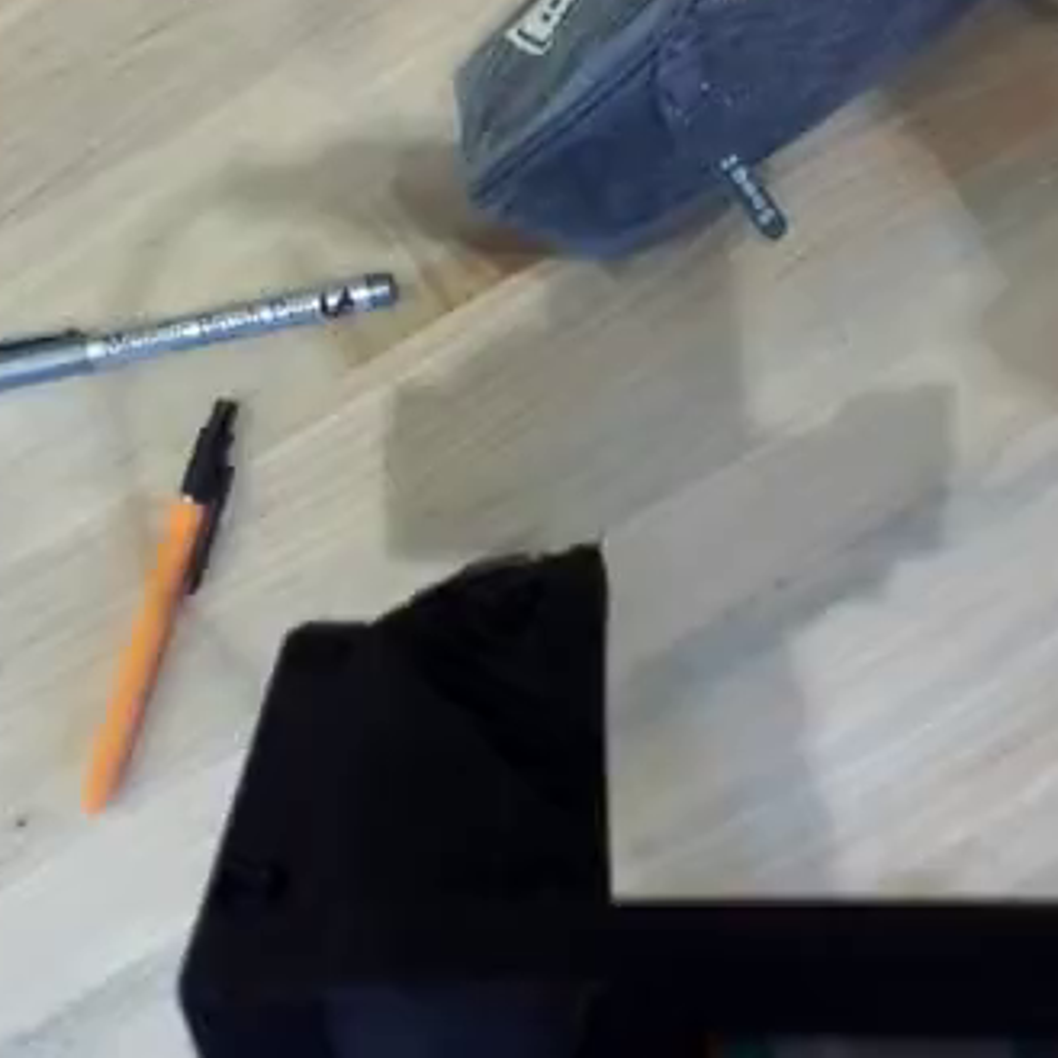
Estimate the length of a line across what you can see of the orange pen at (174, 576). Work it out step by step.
Actual size ≈ 14.4 cm
Edges: (94, 810), (234, 406)
Apparent size = √((234 - 94)² + (810 - 406)²) = 428 px
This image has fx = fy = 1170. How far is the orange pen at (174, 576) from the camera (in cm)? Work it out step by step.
Distance from the camera = focal length · actual size / apparent size = 1170 · 14.4 / 428 = 39.4 cm
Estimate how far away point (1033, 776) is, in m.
0.437
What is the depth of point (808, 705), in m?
0.423
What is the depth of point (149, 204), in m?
0.371
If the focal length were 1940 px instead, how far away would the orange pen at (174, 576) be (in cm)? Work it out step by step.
Distance from the camera = focal length · actual size / apparent size = 1940 · 14.4 / 428 = 65.3 cm
